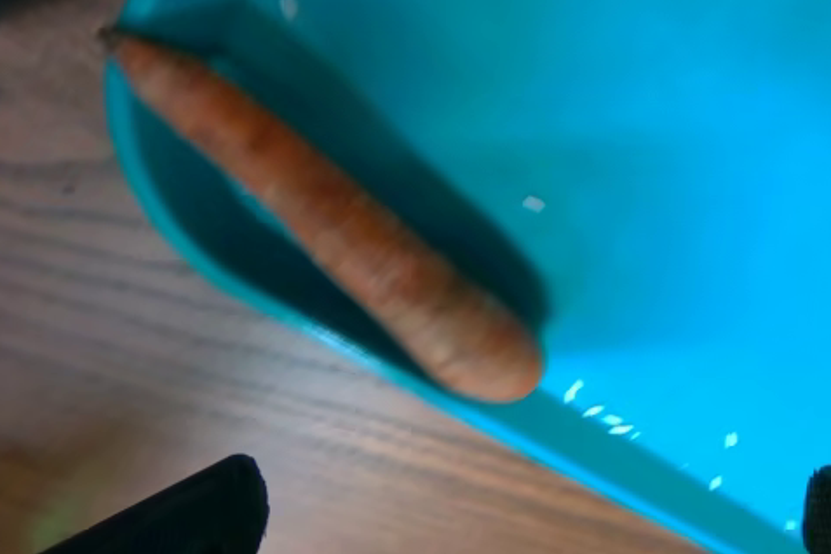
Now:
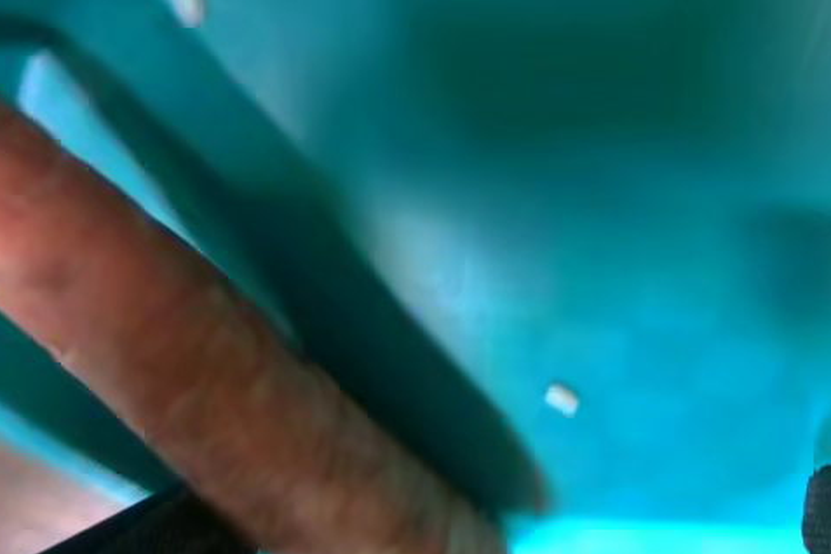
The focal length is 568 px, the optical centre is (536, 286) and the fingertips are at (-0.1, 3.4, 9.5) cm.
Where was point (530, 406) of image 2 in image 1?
[514, 213]
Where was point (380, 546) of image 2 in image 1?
[443, 292]
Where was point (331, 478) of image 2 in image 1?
[408, 250]
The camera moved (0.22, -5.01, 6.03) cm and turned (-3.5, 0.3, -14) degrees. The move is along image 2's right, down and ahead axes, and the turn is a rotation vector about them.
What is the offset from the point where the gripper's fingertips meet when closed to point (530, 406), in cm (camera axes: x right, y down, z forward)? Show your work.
Match in image 1: (514, 213)
Lens distortion: small
Corrected for the turn = (514, 213) rotated by (3.5, -0.3, 14) degrees = (534, 174)
Parallax in y = 174 - 406 = -232 px
Pixels from centre = 174 - 286 = -112 px
Depth = (focal length * move down - pixels from centre * move ahead) / parallax = (568 * (-5.01) - (-112) * 6.03) / (-232) = (-2845.68 - (-675.36)) / (-232) = -2170.32 / (-232) = 9.4 cm
Right of the camera = (x - centre x) * depth / focal length = (530 - 536) * 9.4 / 568 = -0.1 cm
Down from the camera = (y - centre y) * depth / focal length = (406 - 286) * 9.4 / 568 = 2.0 cm
Offset = (right, down, depth) - fingertips = (-0.1, 2.0, 9.4) - (-0.1, 3.4, 9.5) = (0.0, -1.4, -0.1) cm
Would the fingertips close on that exact spot? maybe
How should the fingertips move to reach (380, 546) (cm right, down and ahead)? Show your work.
Match in image 1: (443, 292)
Lens distortion: small
Corrected for the turn = (443, 292) rotated by (3.5, -0.3, 14) degrees = (445, 234)
Parallax in y = 234 - 546 = -312 px
Pixels from centre = 234 - 286 = -52 px
Depth = (focal length * move down - pixels from centre * move ahead) / parallax = (568 * (-5.01) - (-52) * 6.03) / (-312) = (-2845.68 - (-313.56)) / (-312) = -2532.12 / (-312) = 8.1 cm
Right of the camera = (x - centre x) * depth / focal length = (380 - 536) * 8.1 / 568 = -2.2 cm
Down from the camera = (y - centre y) * depth / focal length = (546 - 286) * 8.1 / 568 = 3.7 cm
Offset = (right, down, depth) - fingertips = (-2.2, 3.7, 8.1) - (-0.1, 3.4, 9.5) = (-2.1, 0.3, -1.4) cm
Would the fingertips close on that exact spot? maybe
